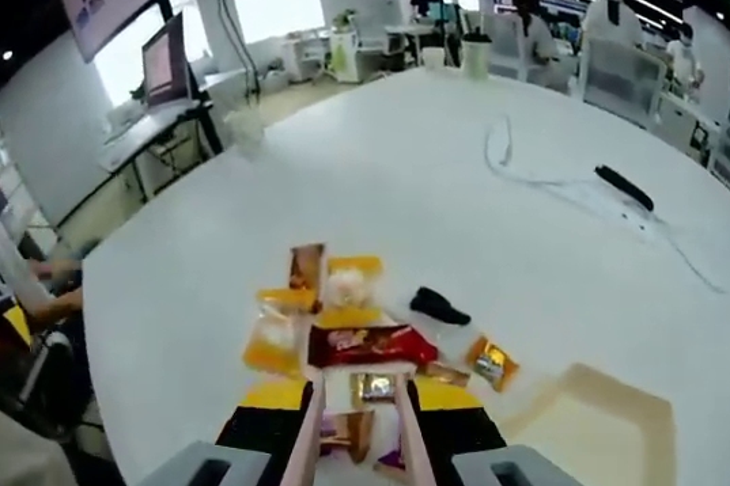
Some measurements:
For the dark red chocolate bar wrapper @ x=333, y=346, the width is 27 millimeters.
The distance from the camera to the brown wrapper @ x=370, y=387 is 191 millimeters.
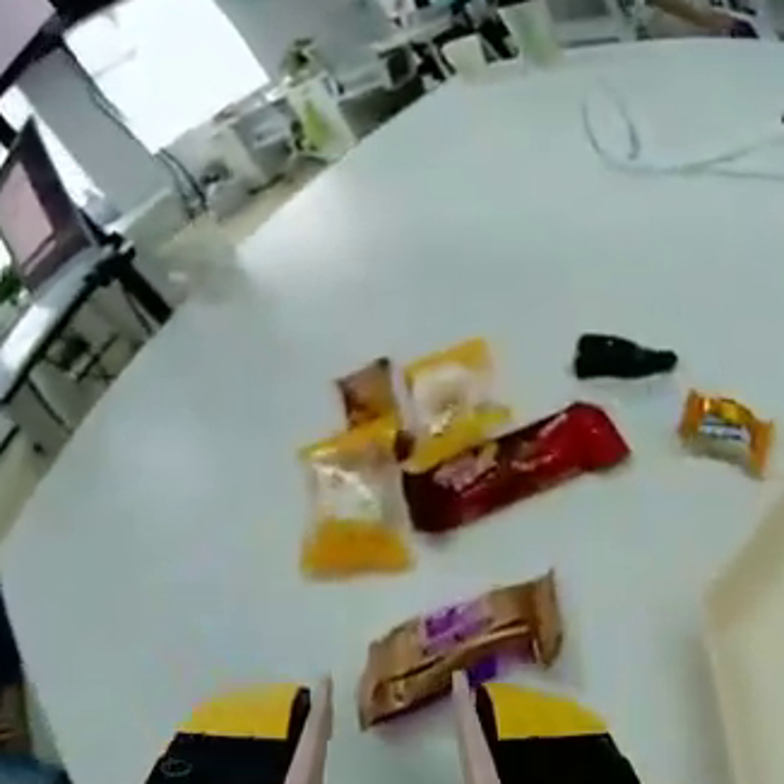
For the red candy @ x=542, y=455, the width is 28 millimeters.
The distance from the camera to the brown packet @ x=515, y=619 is 157 millimeters.
